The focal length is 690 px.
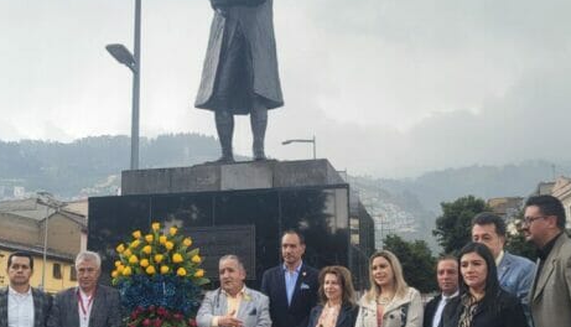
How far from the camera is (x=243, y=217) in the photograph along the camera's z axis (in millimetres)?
7426

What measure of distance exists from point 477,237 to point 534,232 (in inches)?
25.0

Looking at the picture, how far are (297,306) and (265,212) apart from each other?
5.88 feet

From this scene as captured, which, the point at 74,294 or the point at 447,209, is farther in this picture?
the point at 447,209

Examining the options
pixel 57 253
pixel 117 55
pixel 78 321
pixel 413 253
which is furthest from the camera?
pixel 57 253

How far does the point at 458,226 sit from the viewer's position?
38.1 metres

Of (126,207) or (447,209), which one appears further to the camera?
(447,209)

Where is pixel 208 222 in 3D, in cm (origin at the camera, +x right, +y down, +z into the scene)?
(-85, 65, 755)

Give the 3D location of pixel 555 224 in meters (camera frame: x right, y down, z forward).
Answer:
(1.69, 0.39, 4.32)

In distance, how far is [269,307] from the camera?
575 cm

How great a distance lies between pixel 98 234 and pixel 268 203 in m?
2.01

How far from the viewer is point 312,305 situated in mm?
5792

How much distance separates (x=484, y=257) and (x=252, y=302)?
2.11 meters

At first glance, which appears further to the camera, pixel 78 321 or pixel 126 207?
pixel 126 207

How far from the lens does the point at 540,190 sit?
60.5 metres

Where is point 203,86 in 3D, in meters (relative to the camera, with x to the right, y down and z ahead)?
(-1.07, -1.01, 8.93)

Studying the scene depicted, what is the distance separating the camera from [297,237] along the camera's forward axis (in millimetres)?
5839

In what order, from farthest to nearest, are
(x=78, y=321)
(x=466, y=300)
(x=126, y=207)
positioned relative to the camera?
(x=126, y=207) → (x=78, y=321) → (x=466, y=300)

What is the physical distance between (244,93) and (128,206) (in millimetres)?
2158

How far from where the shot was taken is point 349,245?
706cm

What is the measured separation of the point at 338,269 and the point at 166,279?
1.49 metres

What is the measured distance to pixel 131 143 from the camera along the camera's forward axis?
11.9m

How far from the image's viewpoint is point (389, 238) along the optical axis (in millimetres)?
39088
